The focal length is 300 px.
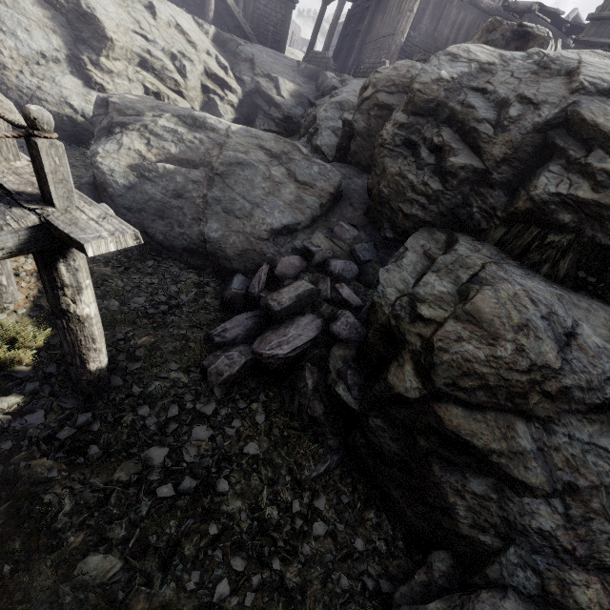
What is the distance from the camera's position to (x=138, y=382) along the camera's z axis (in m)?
4.48

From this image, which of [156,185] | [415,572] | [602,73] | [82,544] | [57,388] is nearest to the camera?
[82,544]

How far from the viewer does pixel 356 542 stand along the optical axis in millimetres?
3711

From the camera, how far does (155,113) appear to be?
7680mm

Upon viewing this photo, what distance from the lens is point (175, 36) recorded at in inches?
498

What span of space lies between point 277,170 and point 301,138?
694cm

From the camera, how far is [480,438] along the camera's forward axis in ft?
11.4

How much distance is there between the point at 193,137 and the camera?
7.54m

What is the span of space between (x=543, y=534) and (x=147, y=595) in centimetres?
400

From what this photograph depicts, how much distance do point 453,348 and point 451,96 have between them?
5465 mm

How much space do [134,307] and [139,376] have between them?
1.60m

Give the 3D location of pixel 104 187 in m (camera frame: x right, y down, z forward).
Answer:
(-4.55, -2.67, 6.92)

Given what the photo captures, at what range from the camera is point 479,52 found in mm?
6316

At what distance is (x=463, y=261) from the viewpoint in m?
4.52

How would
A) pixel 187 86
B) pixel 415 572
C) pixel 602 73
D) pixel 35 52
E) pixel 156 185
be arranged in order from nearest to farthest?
1. pixel 415 572
2. pixel 602 73
3. pixel 156 185
4. pixel 35 52
5. pixel 187 86

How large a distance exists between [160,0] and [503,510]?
19.5 m

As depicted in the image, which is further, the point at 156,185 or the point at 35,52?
the point at 35,52

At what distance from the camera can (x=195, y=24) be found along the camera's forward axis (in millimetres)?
14742

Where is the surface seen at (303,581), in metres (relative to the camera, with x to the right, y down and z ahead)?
(-0.02, 2.97, 3.27)

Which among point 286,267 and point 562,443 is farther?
point 286,267

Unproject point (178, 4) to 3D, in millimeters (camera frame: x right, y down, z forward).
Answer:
(-6936, -16514, 16750)

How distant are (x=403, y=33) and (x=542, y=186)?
16407 mm

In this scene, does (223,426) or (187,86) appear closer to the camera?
(223,426)
